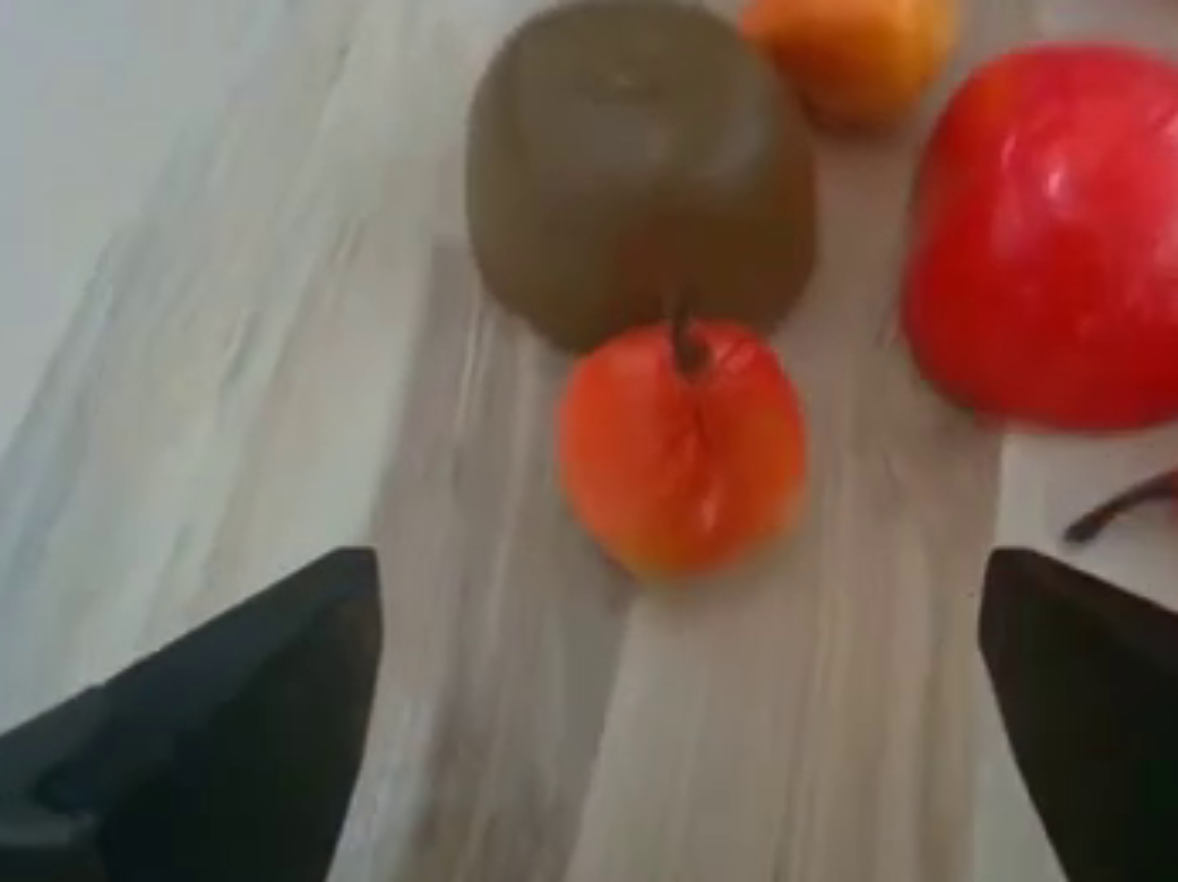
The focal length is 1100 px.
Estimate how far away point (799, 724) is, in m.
0.13
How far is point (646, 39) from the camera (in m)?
0.14
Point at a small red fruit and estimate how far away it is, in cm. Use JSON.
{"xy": [680, 422], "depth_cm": 12.3}
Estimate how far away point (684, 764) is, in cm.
12.9
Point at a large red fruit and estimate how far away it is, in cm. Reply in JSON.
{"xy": [1125, 242], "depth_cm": 13.3}
